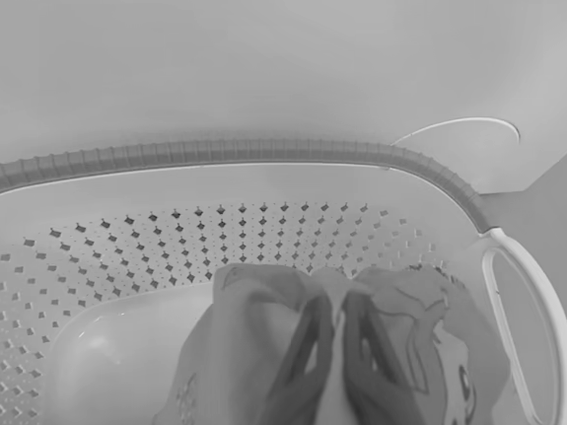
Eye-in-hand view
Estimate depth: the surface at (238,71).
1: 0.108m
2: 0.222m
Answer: 2
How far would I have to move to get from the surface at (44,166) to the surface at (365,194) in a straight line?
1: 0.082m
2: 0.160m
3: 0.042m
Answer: 2
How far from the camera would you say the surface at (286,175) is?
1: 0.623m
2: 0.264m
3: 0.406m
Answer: 2
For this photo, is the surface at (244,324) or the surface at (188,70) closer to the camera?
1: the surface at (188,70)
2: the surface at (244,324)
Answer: 2
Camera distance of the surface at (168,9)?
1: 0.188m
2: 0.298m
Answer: 1
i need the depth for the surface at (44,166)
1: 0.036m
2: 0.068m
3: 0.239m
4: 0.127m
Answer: 3
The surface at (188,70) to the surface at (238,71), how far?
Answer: 0.021m
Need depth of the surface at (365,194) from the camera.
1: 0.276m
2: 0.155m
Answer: 1
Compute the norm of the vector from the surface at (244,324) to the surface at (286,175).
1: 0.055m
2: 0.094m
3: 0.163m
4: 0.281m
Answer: 3
